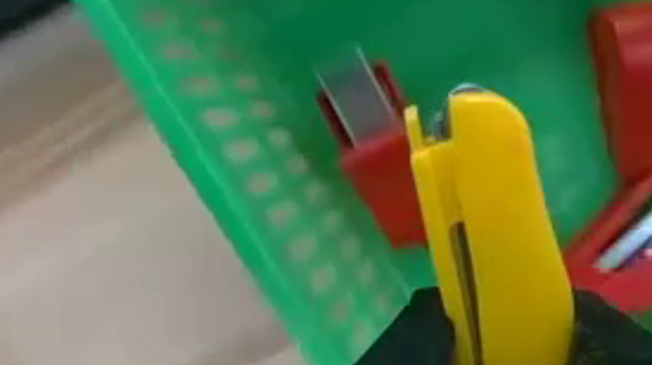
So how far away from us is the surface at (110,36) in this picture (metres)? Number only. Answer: 0.127
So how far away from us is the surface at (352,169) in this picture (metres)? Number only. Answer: 0.153
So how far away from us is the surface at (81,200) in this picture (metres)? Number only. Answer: 0.191
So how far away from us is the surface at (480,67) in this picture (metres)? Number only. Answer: 0.176
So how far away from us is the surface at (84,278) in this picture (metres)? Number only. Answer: 0.192
